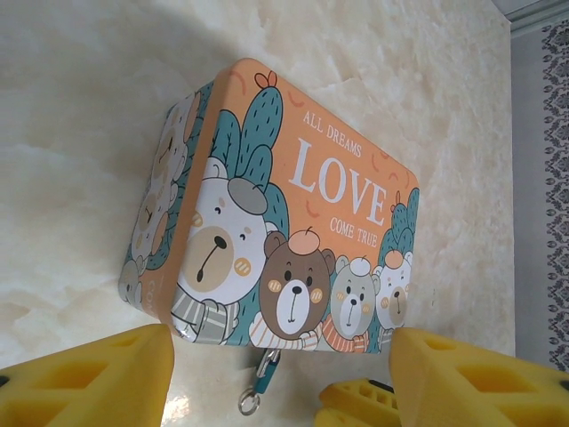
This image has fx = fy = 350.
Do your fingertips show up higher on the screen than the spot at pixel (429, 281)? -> No.
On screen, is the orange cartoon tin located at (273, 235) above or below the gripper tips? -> Above.
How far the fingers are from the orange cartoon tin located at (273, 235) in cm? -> 7.7 centimetres.
